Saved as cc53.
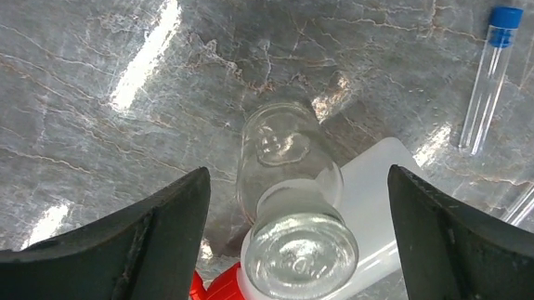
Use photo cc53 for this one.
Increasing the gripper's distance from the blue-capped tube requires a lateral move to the left.
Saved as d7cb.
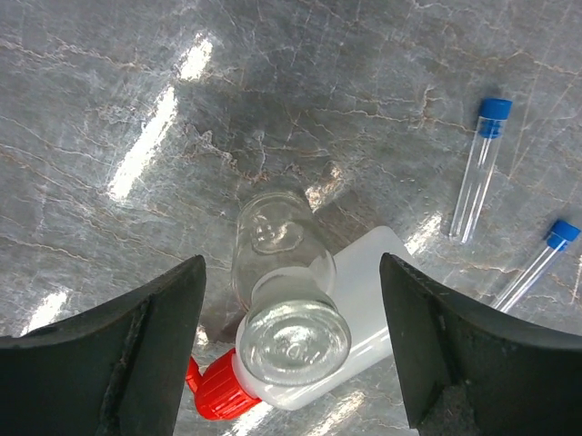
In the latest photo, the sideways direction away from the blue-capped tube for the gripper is left.
